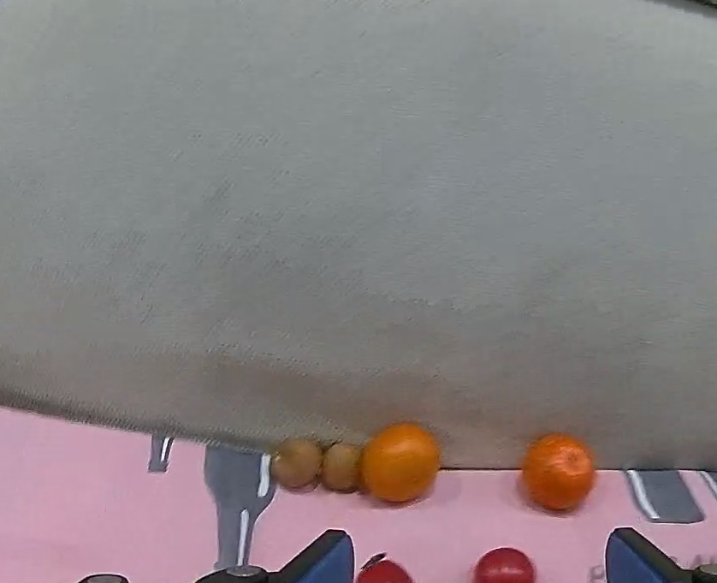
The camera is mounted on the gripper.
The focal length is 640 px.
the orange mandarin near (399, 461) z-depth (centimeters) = 33.3
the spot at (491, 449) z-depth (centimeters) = 36.4
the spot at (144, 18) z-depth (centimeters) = 29.5
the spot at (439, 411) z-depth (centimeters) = 35.5
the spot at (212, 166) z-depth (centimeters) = 31.2
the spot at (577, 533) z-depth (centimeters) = 32.8
